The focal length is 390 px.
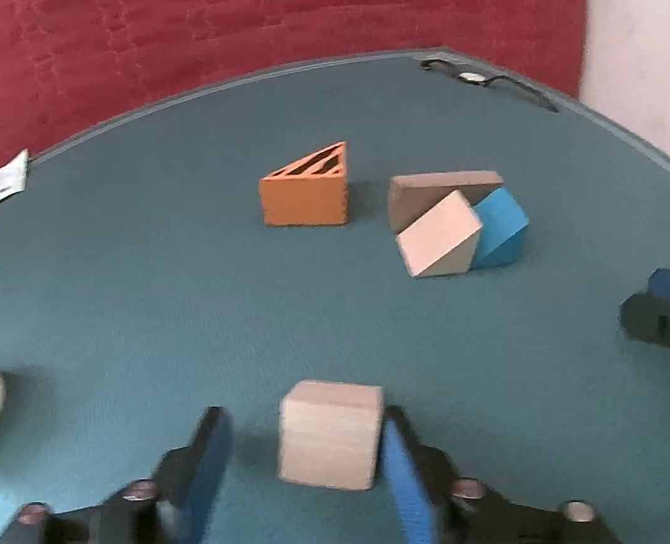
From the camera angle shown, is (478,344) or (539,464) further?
(478,344)

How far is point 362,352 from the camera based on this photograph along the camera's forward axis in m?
0.147

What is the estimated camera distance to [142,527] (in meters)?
0.058

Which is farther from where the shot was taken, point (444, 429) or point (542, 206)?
point (542, 206)

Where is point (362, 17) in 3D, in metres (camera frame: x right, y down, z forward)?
(0.046, -0.377, 0.484)

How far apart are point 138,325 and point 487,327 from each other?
155 mm

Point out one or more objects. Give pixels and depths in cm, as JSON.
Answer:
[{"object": "blue wedge", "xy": [499, 229], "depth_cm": 17.3}, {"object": "orange wedge", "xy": [306, 196], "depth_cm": 19.2}, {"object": "brown block", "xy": [438, 186], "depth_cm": 18.0}, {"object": "pale wooden block", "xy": [329, 434], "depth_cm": 10.7}]

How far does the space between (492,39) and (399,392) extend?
2.355ft

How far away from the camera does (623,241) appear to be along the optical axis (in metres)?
0.195

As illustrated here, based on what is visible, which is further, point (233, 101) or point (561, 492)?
point (233, 101)

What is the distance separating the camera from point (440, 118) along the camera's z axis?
1.037ft

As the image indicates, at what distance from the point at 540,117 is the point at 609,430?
33.0cm

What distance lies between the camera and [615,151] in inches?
11.61

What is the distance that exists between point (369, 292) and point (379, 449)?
2.85 inches

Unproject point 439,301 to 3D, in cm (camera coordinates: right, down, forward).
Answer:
(4.6, 1.2, 16.5)

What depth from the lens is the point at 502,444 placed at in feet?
0.381

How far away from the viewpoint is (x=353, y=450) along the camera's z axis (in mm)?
106

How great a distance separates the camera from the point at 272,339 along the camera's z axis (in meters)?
0.153
